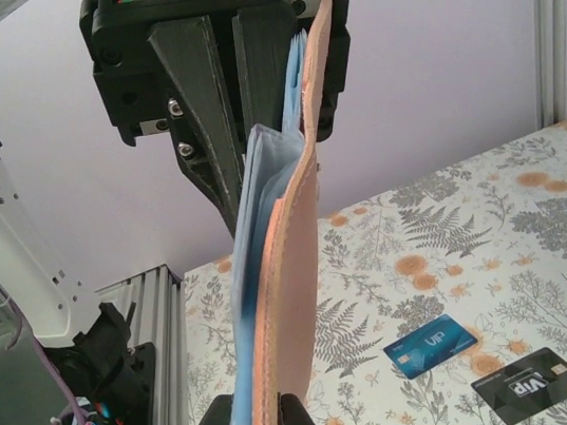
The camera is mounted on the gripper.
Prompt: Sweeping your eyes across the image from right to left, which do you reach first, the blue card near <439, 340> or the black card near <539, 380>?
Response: the black card

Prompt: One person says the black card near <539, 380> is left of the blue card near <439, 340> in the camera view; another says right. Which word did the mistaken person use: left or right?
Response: left

